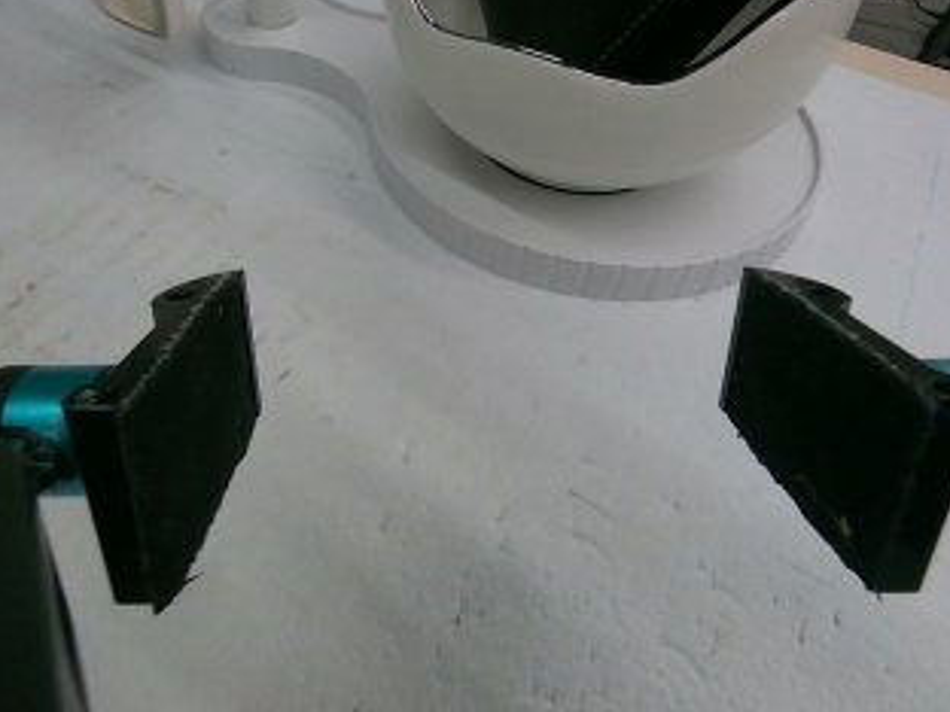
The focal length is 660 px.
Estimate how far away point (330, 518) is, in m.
0.16
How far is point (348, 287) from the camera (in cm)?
20.6
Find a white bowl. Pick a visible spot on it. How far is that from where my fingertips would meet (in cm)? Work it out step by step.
Where the fingertips would meet: at (490, 384), depth ≈ 11.2 cm
White bowl: at (598, 135), depth ≈ 16.9 cm
Ahead = object depth − fingertip depth = 16.9 − 11.2 = 5.7 cm
Right of the fingertips ≈ 3.2 cm
Down from the fingertips ≈ -6.0 cm
Straight-line distance = √(ahead² + right² + down²) = √(5.7² + 3.2² + (-6.0)²) = 8.9 cm
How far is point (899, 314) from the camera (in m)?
0.21
